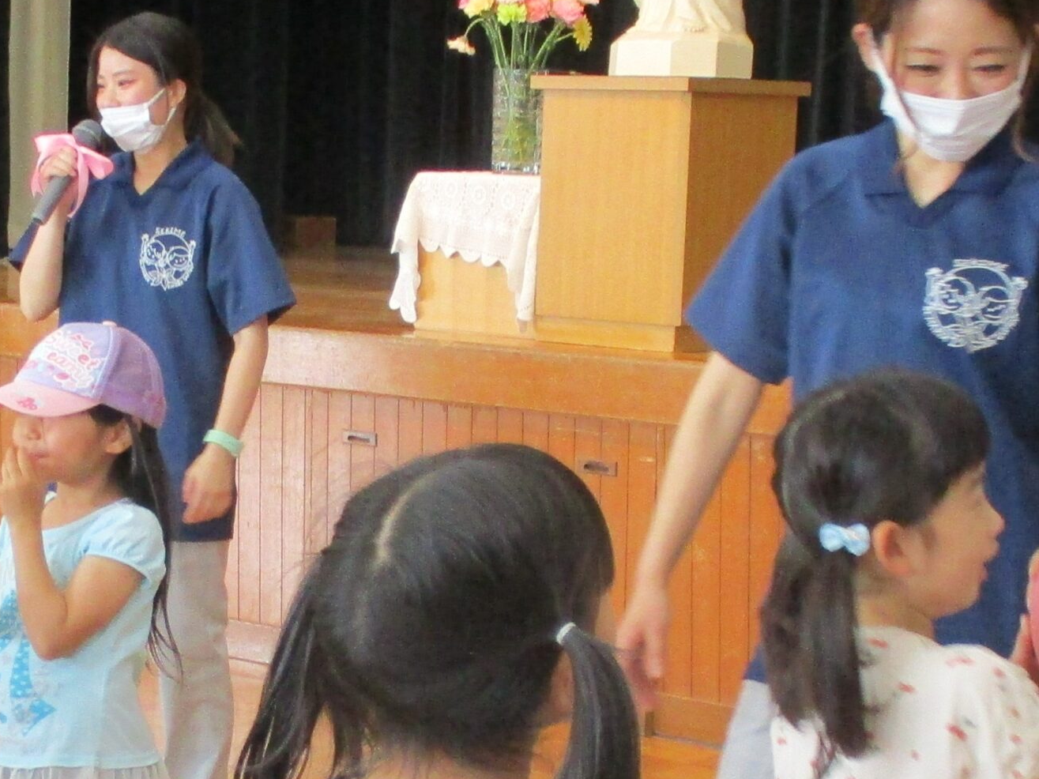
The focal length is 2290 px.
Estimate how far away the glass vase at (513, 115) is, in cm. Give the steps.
Edge pixels: (516, 67), (515, 173)
Physical span ≈ 27.8 cm
Span in pixels = √((516 - 515)² + (173 - 67)²) = 106 px
Distance from the camera = focal length × physical span / span in pixels = 2290 × 27.8 / 106 = 600.6 cm
